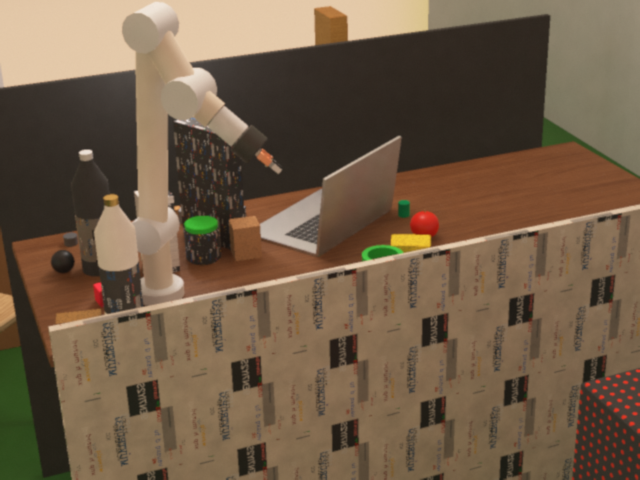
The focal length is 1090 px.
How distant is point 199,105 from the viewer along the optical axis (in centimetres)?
226.5

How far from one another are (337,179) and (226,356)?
24.70 inches

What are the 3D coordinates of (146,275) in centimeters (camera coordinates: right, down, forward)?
(-40.4, 8.3, 254.3)

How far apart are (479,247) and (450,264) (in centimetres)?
7.5

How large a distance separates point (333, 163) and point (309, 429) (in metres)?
1.161

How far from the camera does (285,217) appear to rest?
2.949m

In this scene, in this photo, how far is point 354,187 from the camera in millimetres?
2776

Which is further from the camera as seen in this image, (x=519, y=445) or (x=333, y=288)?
(x=519, y=445)

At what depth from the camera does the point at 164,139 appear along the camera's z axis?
94.33 inches

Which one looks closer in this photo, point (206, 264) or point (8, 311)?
point (206, 264)

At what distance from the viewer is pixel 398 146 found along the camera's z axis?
9.507 ft

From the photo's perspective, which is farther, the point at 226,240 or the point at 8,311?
the point at 8,311

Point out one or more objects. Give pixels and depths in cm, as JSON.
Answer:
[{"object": "ball", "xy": [62, 261], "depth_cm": 267.7}, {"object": "box", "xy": [208, 176], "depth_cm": 275.9}]

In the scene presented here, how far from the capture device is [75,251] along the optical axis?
111.09 inches

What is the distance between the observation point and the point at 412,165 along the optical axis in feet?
11.425

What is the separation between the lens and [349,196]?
2.772 m

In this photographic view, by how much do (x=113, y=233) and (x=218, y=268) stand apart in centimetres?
42.6

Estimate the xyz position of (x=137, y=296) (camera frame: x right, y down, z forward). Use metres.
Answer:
(-0.406, 0.126, 2.429)
